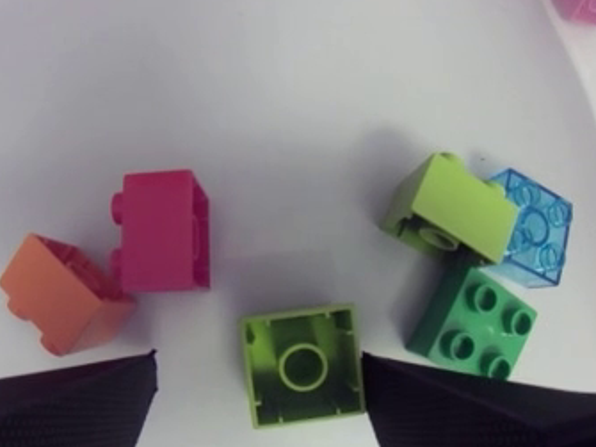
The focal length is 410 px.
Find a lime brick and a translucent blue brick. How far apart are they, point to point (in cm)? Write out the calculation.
Lime brick: pixel (301, 342), depth ≈ 11.2 cm
Translucent blue brick: pixel (531, 268), depth ≈ 11.2 cm
Difference in the image plane ≈ 8.0 cm
Depth difference = 11.2 − 11.2 = 0.0 cm
Distance = √(difference in the image plane² + depth difference²) = √(8.0² + 0.0²) = 8.0 cm
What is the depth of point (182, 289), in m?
0.101
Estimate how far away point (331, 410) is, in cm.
10.8
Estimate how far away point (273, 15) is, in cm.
14.1
